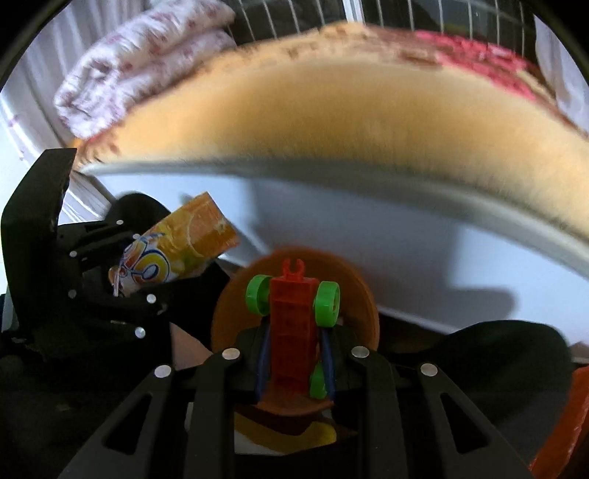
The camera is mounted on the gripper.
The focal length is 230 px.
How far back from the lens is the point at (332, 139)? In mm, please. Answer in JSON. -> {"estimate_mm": 126}
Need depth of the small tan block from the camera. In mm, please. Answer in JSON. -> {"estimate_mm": null}
